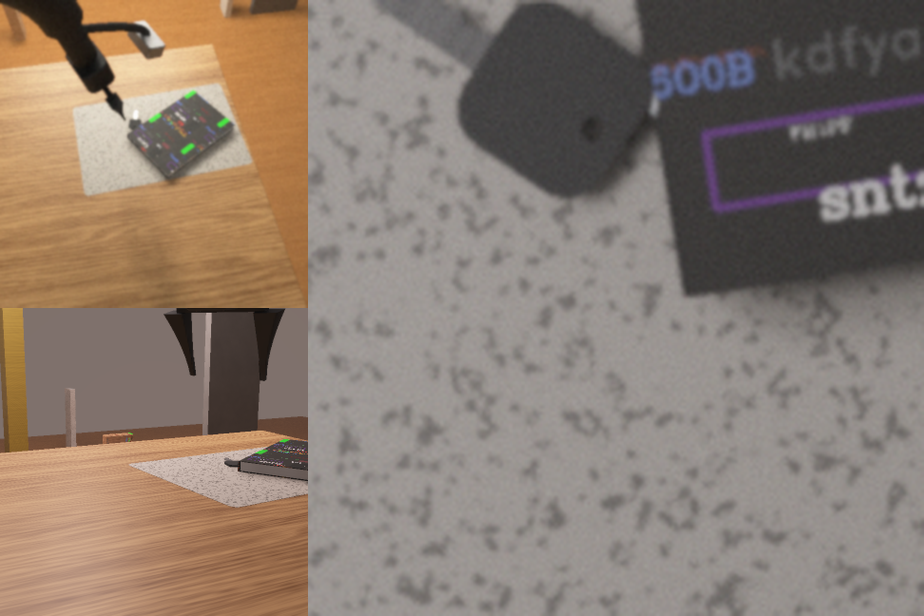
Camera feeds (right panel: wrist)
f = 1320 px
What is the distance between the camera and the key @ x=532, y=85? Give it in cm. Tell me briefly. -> The depth is 21.5cm.
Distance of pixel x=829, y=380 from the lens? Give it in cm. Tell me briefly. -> Its depth is about 22.7cm.
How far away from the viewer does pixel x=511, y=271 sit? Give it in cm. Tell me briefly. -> About 22.5cm.
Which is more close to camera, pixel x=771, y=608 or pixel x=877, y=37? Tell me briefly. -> Pixel x=877, y=37 is nearer.
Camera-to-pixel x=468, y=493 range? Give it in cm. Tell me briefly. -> Estimated at 23.5cm.
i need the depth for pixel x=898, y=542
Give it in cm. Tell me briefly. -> 23.2cm or so.
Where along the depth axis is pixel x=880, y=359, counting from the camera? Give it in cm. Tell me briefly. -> 22.5cm from the camera.
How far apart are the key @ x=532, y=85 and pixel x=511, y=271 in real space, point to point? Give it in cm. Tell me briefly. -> I'd say 3.2cm.
